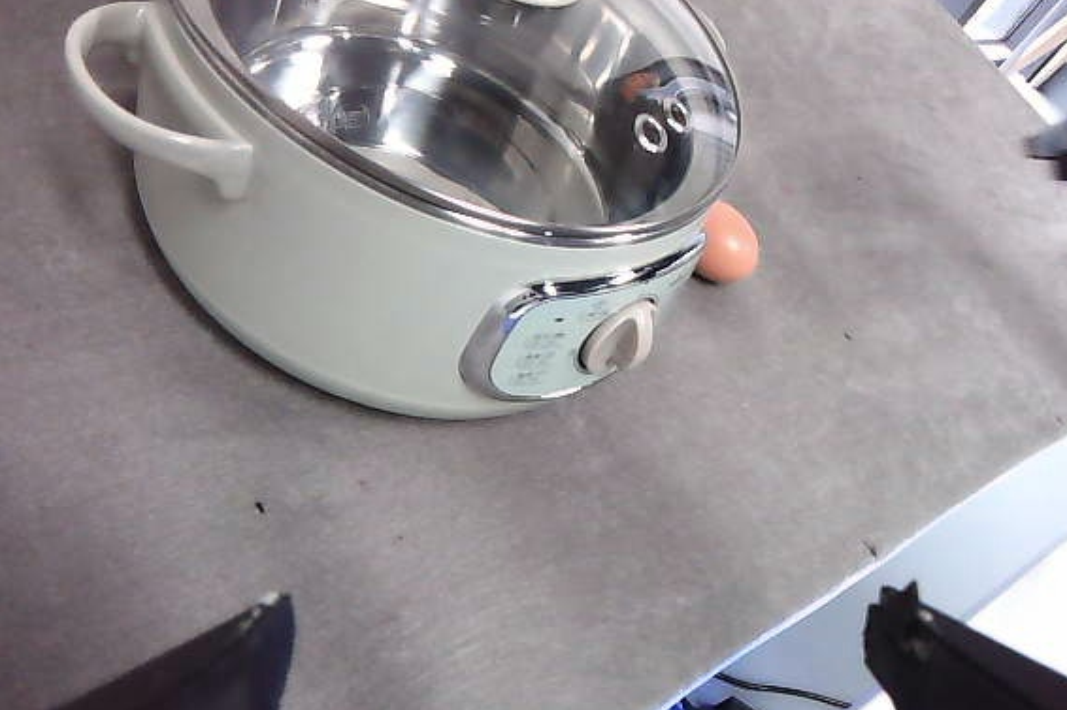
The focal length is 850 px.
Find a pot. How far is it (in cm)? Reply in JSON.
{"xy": [434, 200], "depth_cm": 27.9}
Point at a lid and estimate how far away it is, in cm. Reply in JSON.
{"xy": [523, 115], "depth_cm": 46.0}
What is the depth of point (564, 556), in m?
0.397
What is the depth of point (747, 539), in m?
0.448
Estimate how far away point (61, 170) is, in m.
0.391
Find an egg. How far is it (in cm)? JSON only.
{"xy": [732, 243], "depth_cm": 52.9}
